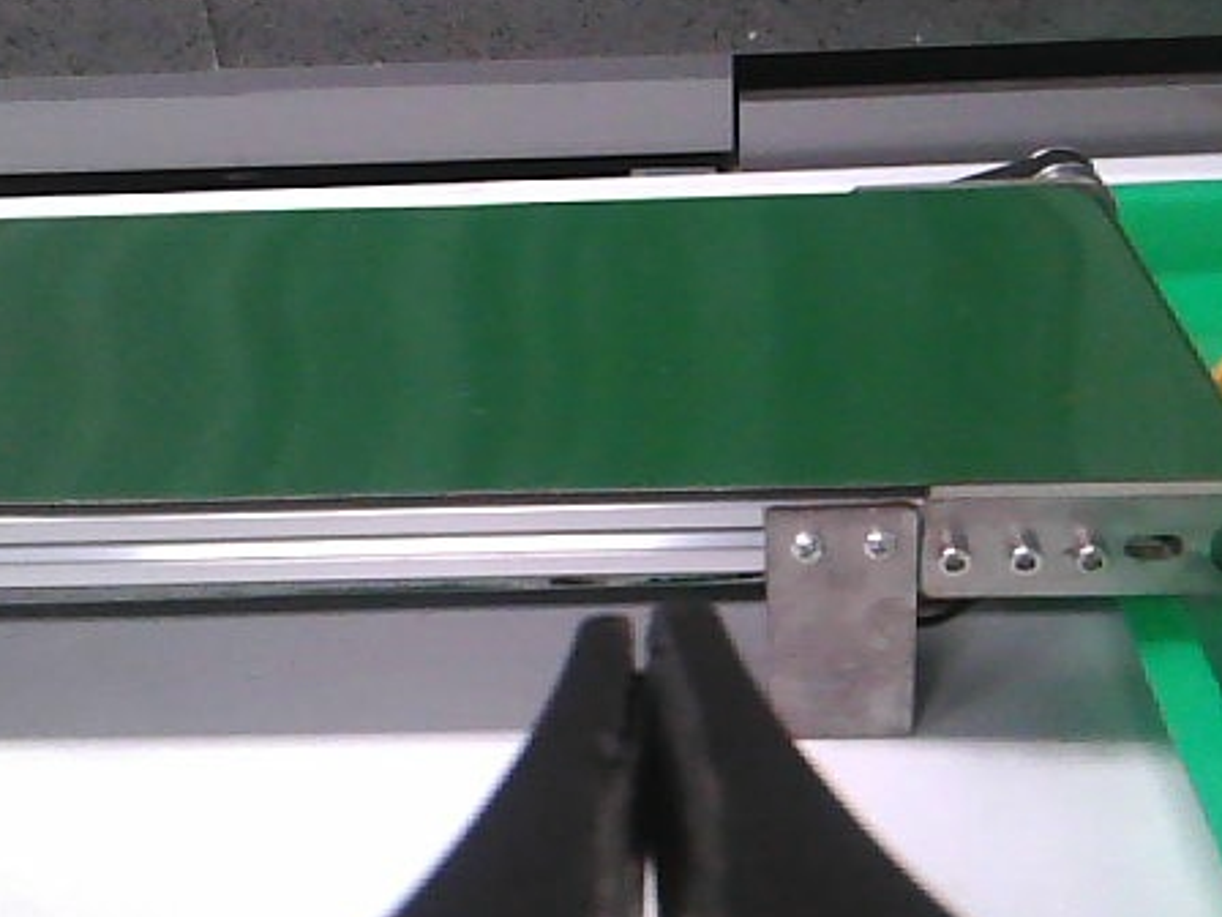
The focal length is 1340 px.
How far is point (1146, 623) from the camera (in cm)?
30.5
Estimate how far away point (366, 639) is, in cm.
36.0
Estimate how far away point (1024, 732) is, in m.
0.321
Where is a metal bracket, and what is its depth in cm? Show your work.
Location: (841, 566)
Edges: (767, 620), (915, 620)
Apparent size = 915 - 767 = 148 px
True size ~ 3.3 cm
Distance from the camera = focal length * true size / apparent size = 1340 * 3.3 / 148 = 29.9 cm
